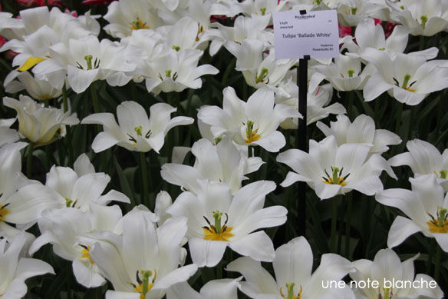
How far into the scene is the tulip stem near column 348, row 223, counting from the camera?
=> Roughly 1.182 meters
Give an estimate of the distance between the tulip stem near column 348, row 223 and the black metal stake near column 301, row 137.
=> Roughly 0.137 meters
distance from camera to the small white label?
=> Roughly 1.182 meters
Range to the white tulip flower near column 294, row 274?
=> Roughly 1.019 meters
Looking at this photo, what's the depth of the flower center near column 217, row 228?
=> Roughly 1.031 meters
